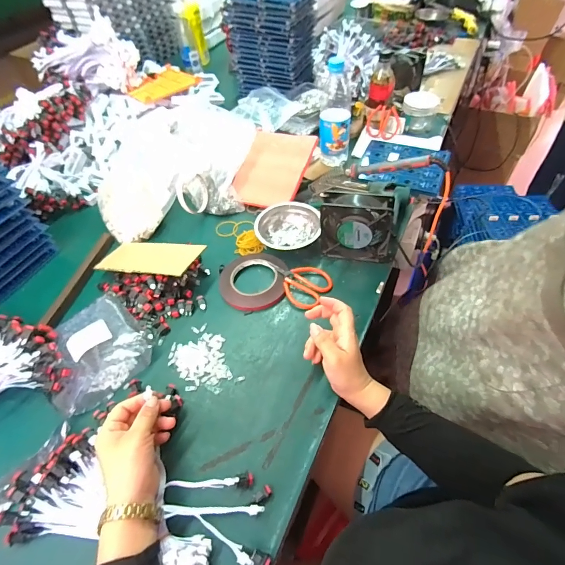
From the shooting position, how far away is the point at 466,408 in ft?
1.747

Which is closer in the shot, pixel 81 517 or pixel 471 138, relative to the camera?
pixel 81 517

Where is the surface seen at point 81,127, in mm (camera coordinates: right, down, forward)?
(-526, -407, 964)

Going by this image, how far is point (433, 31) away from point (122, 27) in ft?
3.840

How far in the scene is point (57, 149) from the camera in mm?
947

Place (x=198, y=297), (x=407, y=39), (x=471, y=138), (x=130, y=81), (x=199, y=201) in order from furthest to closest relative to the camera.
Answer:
(x=471, y=138), (x=407, y=39), (x=130, y=81), (x=199, y=201), (x=198, y=297)

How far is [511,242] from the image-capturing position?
57.2 centimetres

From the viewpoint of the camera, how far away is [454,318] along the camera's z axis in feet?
1.974

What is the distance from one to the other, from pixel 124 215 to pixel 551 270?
75.6 cm

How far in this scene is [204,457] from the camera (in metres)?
0.445

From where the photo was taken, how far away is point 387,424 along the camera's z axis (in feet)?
1.391

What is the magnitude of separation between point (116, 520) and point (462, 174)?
2.177 metres

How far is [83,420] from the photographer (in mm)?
496

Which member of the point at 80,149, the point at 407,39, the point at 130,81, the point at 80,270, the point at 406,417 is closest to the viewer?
the point at 406,417

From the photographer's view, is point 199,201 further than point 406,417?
Yes

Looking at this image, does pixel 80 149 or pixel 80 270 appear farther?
pixel 80 149

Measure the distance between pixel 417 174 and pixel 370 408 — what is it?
1.885 ft

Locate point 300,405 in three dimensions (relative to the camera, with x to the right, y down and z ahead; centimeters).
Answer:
(2.8, 17.5, 47.8)

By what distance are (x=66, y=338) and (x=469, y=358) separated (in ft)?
2.123

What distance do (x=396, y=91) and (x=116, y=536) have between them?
1.185m

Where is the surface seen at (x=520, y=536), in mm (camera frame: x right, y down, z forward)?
(127, 136, 170)

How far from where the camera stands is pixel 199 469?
0.435 meters

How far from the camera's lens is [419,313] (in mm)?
747
